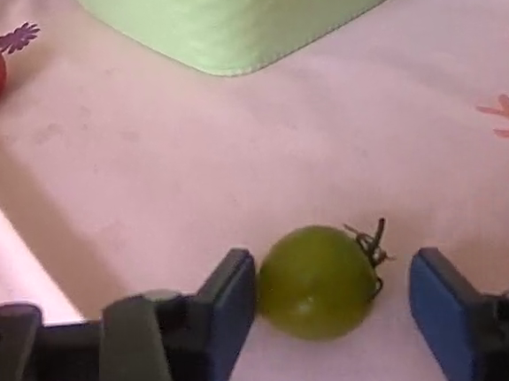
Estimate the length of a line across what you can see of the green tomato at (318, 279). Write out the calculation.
Physical span: about 2.7 cm
Edge pixels: (318, 225), (318, 339)
Apparent span = 339 - 225 = 114 px
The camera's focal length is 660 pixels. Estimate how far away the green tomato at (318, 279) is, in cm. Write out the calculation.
Distance = focal length * physical span / apparent span = 660 * 2.7 / 114 = 15.6 cm
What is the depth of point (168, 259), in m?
0.176
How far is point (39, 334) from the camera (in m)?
0.089
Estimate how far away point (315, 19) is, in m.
0.254
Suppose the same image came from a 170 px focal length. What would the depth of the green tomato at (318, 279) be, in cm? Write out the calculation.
Distance = focal length * physical span / apparent span = 170 * 2.7 / 114 = 4.0 cm
